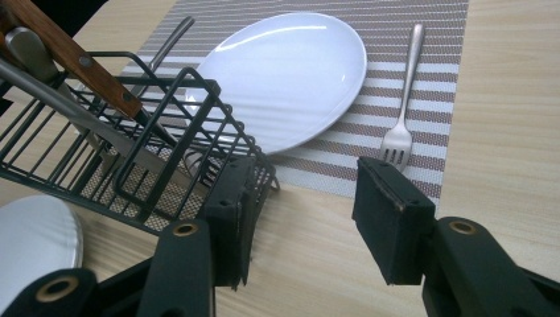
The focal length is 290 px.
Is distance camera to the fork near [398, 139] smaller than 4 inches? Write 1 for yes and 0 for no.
0
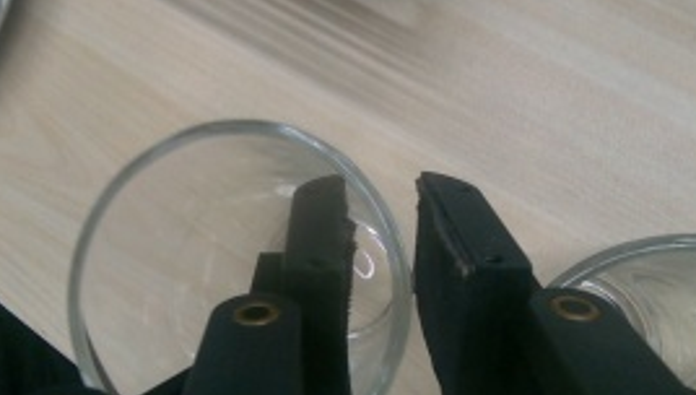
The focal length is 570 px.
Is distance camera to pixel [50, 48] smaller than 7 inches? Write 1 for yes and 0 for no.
0
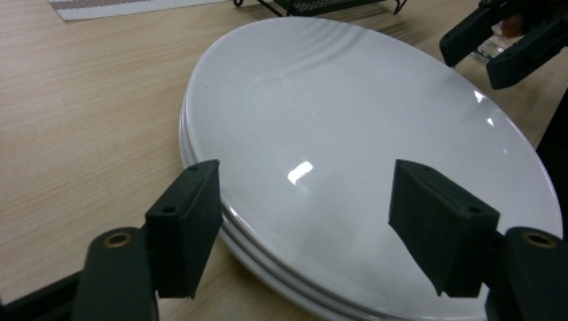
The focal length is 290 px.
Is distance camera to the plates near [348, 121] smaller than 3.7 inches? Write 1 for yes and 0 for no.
0
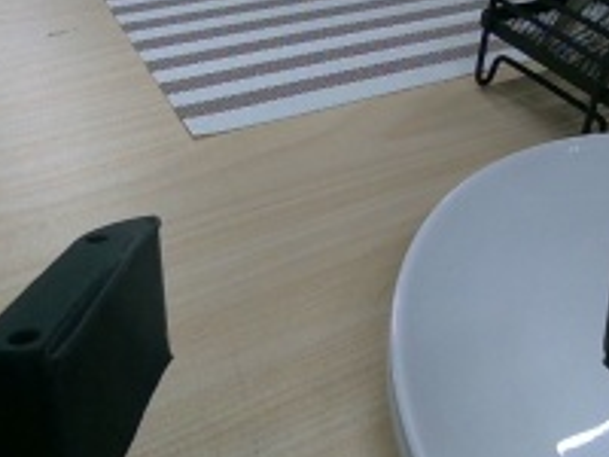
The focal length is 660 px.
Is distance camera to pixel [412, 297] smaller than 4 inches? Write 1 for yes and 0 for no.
0
